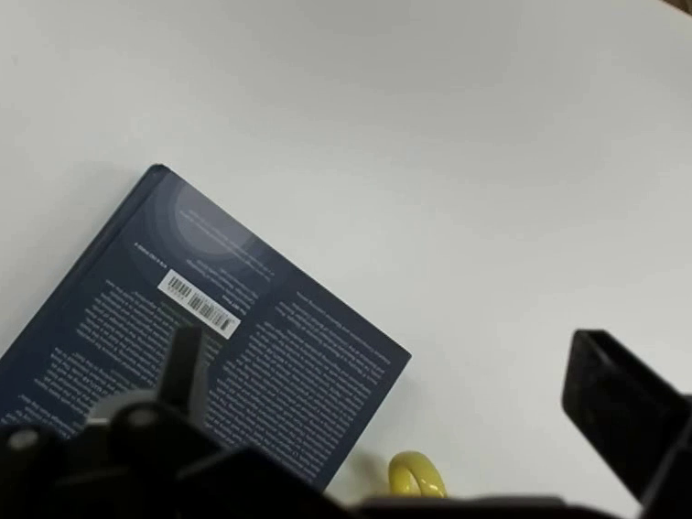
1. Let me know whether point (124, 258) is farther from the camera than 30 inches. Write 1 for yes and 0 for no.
0
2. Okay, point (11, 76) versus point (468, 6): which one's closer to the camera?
point (11, 76)
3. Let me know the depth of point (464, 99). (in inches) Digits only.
20.9
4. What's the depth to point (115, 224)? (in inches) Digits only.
15.5
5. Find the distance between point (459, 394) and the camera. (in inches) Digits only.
20.0
